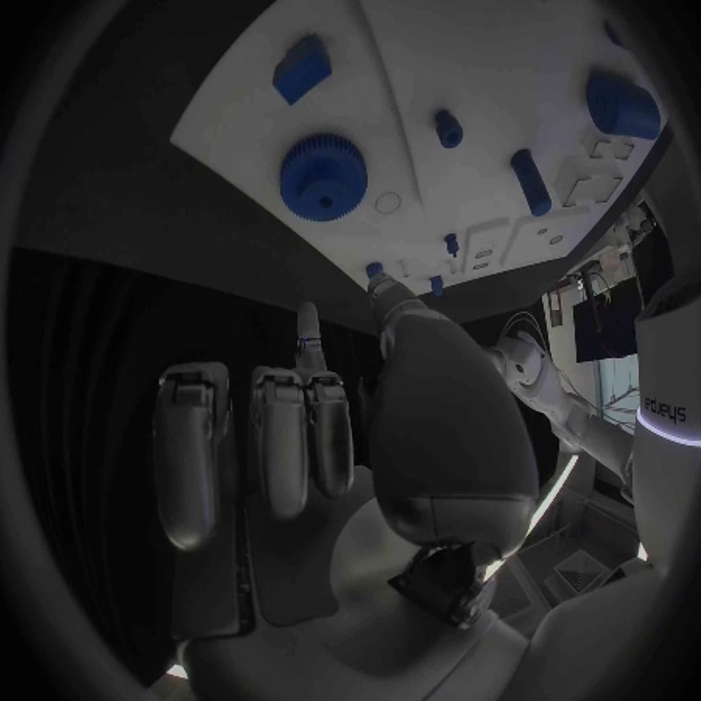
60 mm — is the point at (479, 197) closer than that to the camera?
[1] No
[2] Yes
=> 1
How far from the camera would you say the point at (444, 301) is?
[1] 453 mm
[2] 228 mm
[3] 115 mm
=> 1
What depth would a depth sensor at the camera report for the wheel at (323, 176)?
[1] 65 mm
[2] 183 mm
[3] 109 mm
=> 3
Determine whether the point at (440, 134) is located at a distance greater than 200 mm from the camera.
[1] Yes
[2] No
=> 2
